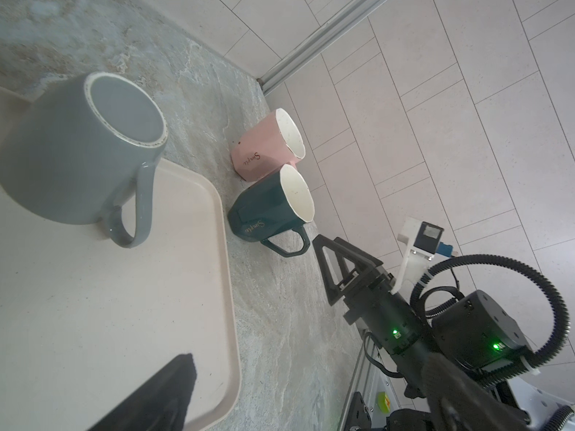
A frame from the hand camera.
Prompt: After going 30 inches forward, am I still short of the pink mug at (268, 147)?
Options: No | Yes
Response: No

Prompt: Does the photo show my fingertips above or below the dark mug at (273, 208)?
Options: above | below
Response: below

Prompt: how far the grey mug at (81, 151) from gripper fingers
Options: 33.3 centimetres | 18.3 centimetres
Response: 18.3 centimetres

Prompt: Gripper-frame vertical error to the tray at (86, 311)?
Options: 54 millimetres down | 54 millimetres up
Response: 54 millimetres down

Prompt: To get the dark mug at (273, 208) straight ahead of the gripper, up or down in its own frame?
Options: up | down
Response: down

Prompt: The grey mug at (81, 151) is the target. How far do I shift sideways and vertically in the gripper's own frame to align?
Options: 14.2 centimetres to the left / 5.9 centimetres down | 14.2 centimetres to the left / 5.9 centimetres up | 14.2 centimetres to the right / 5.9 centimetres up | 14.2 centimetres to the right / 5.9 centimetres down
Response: 14.2 centimetres to the left / 5.9 centimetres up

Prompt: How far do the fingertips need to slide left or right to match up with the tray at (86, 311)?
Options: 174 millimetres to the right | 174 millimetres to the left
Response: 174 millimetres to the left

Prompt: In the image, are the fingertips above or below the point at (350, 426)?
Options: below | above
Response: above

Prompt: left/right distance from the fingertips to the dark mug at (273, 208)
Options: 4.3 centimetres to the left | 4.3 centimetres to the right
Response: 4.3 centimetres to the left

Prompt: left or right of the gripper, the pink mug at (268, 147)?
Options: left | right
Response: left

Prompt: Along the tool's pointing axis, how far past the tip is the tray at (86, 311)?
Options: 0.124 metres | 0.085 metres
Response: 0.085 metres

